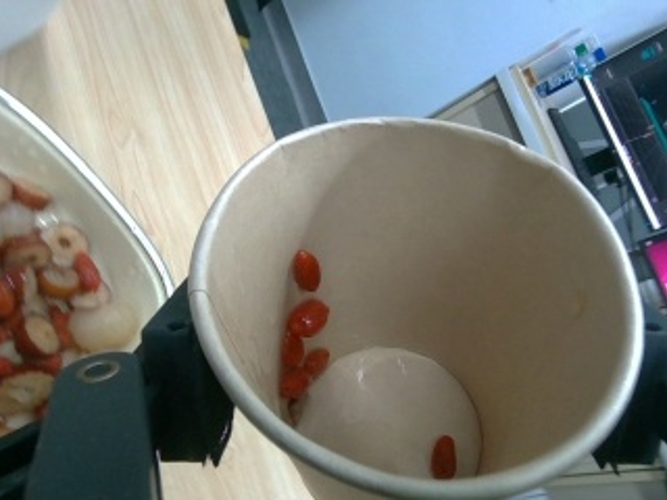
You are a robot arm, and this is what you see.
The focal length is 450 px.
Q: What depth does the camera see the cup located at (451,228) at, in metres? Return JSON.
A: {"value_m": 0.12}
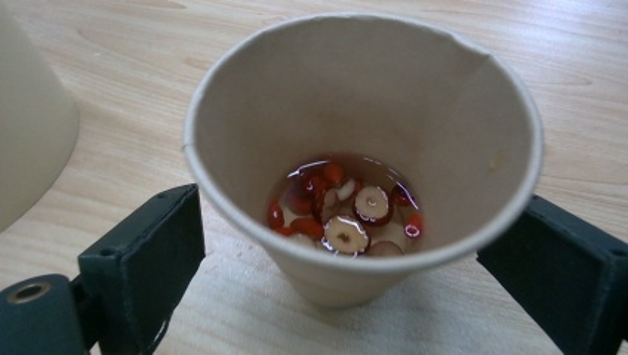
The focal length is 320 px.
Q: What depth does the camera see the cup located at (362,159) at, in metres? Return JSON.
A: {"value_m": 0.13}
